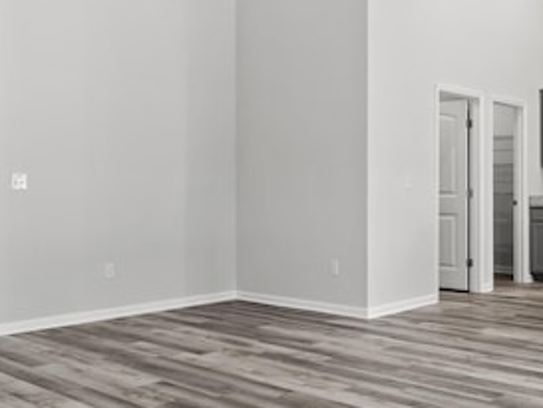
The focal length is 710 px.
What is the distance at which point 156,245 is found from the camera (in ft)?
21.7

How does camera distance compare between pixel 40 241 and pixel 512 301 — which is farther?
pixel 512 301

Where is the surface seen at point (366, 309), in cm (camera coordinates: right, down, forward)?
(84, 92, 617)

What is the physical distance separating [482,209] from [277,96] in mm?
2664

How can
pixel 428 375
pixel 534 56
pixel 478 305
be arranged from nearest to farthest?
pixel 428 375, pixel 478 305, pixel 534 56

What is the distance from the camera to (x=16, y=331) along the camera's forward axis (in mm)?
5655

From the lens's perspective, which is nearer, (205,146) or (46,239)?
(46,239)

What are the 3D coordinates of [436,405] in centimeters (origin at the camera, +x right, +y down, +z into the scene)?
(87, 105, 370)

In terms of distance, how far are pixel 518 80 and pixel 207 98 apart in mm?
3872

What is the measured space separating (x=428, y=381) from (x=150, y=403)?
161 centimetres

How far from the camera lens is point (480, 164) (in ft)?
25.3

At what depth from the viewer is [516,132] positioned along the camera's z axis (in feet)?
28.3

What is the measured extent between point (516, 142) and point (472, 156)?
3.96 feet

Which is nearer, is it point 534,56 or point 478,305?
point 478,305

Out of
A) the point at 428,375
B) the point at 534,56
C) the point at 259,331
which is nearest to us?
the point at 428,375

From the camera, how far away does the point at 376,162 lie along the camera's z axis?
247 inches

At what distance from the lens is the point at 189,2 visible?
6.86 meters

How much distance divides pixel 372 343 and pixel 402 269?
155 cm

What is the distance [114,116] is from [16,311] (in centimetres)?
183

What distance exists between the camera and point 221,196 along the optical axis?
23.4 ft

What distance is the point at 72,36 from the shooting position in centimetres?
599

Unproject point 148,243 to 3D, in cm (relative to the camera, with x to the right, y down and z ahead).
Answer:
(-112, 36, 655)

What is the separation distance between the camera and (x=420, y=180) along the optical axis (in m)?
6.83
